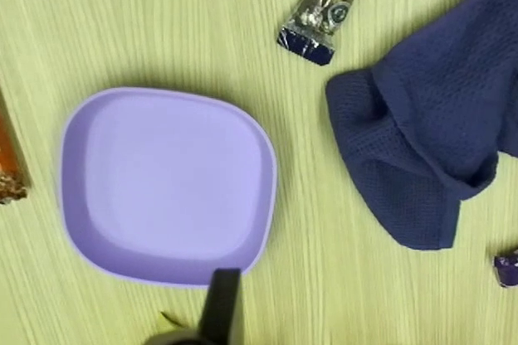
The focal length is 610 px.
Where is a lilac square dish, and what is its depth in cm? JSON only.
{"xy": [166, 176], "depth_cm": 54.5}
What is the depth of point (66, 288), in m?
0.60
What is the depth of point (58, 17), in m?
0.48
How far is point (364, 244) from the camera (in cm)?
58.2
